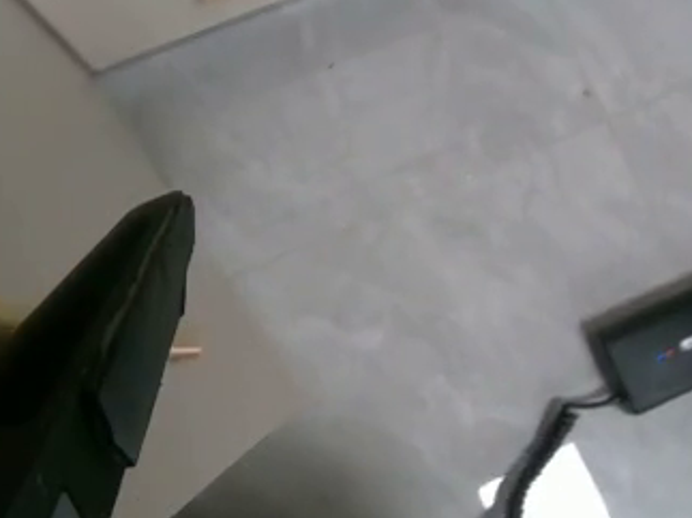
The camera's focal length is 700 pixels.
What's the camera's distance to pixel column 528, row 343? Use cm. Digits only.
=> 78.3
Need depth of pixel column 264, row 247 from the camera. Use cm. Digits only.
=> 83.0
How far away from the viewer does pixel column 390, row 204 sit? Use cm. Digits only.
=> 83.6
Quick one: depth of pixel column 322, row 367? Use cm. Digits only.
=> 79.5
